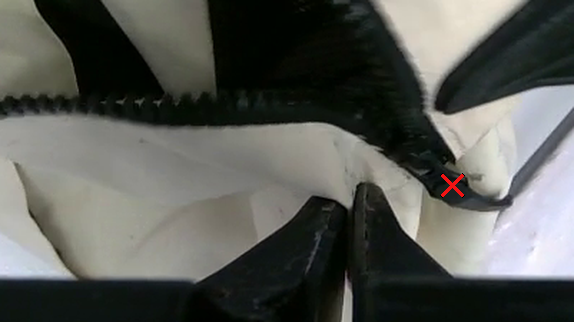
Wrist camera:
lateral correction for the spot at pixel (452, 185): right
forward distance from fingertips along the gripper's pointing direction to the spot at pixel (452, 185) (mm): 11
